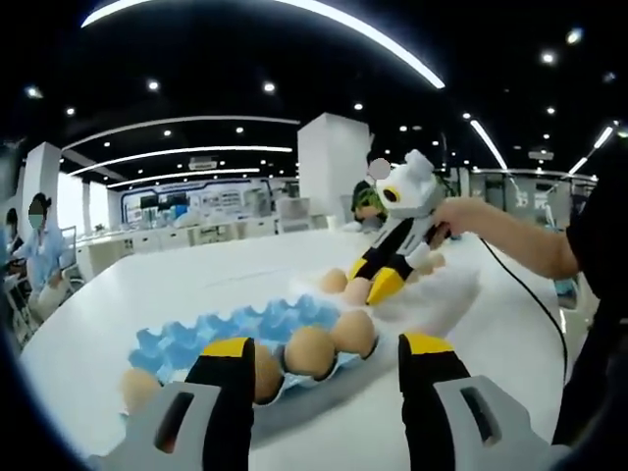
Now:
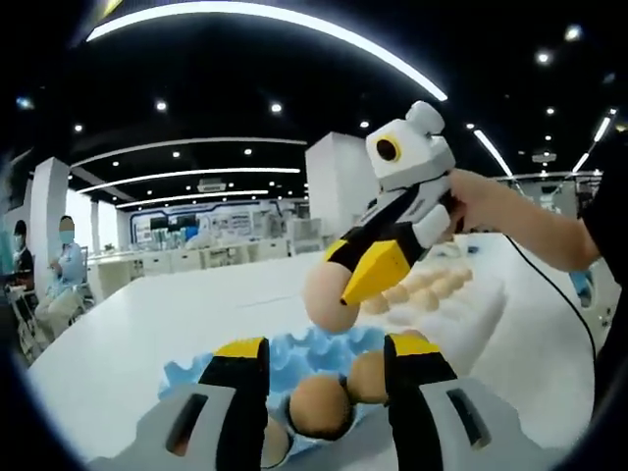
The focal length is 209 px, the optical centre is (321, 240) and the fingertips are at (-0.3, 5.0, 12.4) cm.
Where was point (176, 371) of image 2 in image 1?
[147, 337]
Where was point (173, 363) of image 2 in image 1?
[145, 331]
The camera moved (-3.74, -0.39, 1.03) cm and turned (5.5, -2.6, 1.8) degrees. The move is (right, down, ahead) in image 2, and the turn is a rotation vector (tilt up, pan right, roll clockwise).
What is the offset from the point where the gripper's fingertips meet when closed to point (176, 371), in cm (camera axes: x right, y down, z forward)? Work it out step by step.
Same point in image 1: (147, 337)
Lens distortion: too large to triangulate
Estimated depth ≈ 14.2 cm
Right of the camera ≈ -14.9 cm
Down from the camera ≈ 13.4 cm
Offset = (right, down, depth) − fingertips = (-14.9, 13.4, 14.2) − (-0.3, 5.0, 12.4) = (-14.6, 8.4, 1.8) cm
Would the fingertips close on that exact spot? no
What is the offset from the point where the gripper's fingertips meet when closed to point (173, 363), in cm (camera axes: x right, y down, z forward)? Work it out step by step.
Same point in image 1: (145, 331)
Lens distortion: too large to triangulate
Estimated depth ≈ 14.9 cm
Right of the camera ≈ -15.7 cm
Down from the camera ≈ 13.0 cm
Offset = (right, down, depth) − fingertips = (-15.7, 13.0, 14.9) − (-0.3, 5.0, 12.4) = (-15.4, 8.0, 2.5) cm
Would the fingertips close on that exact spot? no
